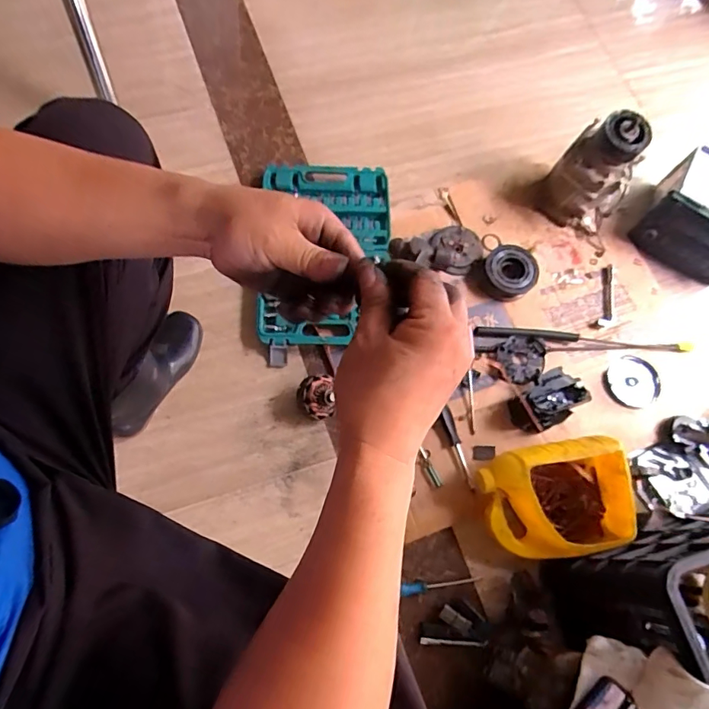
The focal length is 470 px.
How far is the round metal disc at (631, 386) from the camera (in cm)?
90.9
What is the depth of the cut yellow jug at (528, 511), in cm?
78.2
